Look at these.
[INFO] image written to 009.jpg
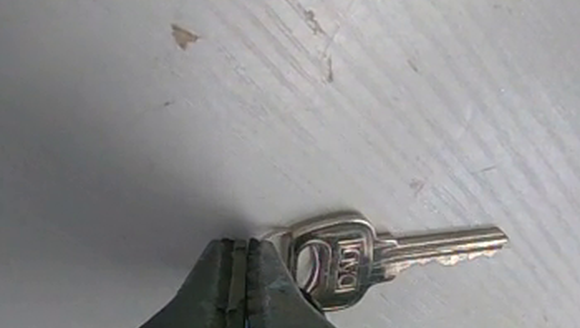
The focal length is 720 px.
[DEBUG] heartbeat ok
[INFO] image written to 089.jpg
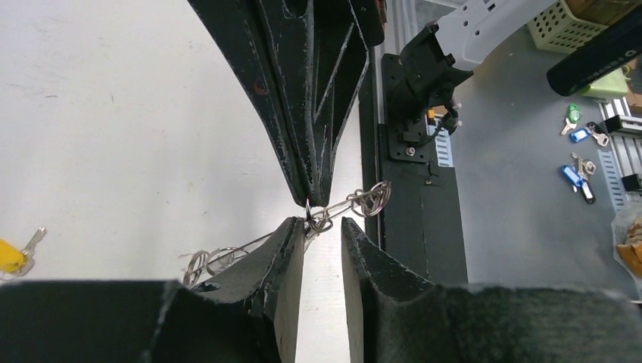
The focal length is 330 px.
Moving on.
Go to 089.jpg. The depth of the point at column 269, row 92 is 125 millimeters.
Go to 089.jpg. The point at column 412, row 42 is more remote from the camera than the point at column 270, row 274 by 362 millimeters.
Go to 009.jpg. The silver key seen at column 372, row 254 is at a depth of 158 millimeters.
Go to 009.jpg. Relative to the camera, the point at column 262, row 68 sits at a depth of 132 millimeters.
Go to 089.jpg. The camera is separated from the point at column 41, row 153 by 388 millimeters.
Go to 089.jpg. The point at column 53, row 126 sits 400 millimeters from the camera.
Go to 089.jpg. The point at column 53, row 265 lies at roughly 356 millimeters from the camera.
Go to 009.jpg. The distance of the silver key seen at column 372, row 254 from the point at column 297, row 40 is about 52 millimeters.
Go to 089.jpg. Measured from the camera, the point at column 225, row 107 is 465 millimeters away.
